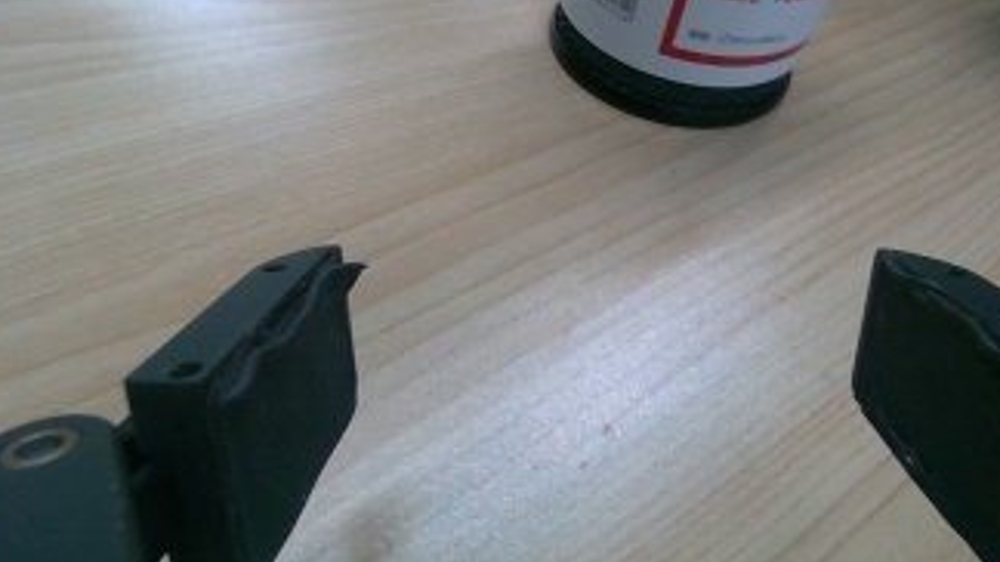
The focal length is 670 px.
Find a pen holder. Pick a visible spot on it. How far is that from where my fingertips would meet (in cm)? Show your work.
Where the fingertips would meet: at (624, 308), depth ≈ 11.2 cm
Pen holder: at (689, 10), depth ≈ 18.0 cm
Ahead = object depth − fingertip depth = 18.0 − 11.2 = 6.8 cm
Right of the fingertips ≈ 2.4 cm
Down from the fingertips ≈ -7.9 cm
Distance = √(ahead² + right² + down²) = √(6.8² + 2.4² + (-7.9)²) = 10.7 cm
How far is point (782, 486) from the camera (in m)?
0.141
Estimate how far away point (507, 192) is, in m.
0.180
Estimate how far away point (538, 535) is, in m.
0.128
